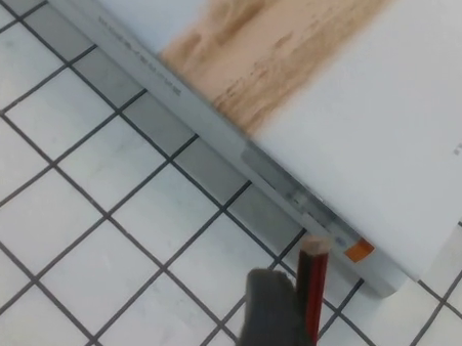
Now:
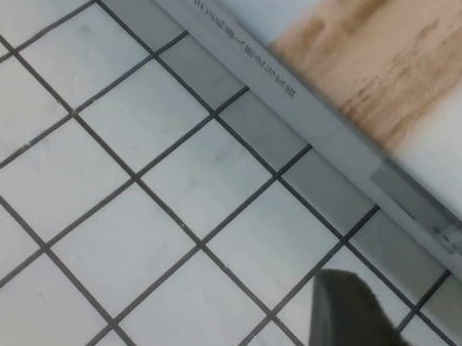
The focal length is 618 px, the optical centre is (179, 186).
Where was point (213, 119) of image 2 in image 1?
[118, 115]
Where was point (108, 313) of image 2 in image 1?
[30, 272]
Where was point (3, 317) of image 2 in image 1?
out of view
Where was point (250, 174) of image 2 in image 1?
[148, 159]
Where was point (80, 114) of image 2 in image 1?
[6, 113]
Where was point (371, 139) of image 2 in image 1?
[236, 126]
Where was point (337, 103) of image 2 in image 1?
[210, 99]
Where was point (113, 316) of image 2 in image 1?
[34, 274]
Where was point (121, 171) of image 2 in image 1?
[41, 159]
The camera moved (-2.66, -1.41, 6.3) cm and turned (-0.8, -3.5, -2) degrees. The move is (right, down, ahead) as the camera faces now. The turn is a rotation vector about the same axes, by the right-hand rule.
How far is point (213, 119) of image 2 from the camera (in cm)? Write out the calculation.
Match in image 1: (118, 115)
Lens distortion: small
Without the rotation = (118, 115) rotated by (0.8, 3.5, 2) degrees = (159, 105)
Disparity in x = 159 - 213 = -54 px
Pixels from centre = 159 - 179 = -20 px
Depth = (focal length * move right - pixels from centre * move ahead) / disparity = (618 * (-2.66) - (-20) * 6.3) / (-54) = (-1643.88 - (-126)) / (-54) = -1517.88 / (-54) = 28.1 cm
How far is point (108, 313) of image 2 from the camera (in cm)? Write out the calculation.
Match in image 1: (30, 272)
Lens distortion: small
Without the rotation = (30, 272) rotated by (0.8, 3.5, 2) degrees = (67, 258)
Disparity in y = 258 - 313 = -55 px
Pixels from centre = 258 - 186 = 72 px
Depth = (focal length * move down - pixels from centre * move ahead) / disparity = (618 * (-1.41) - 72 * 6.3) / (-55) = (-871.38 - 453.6) / (-55) = -1324.98 / (-55) = 24.1 cm
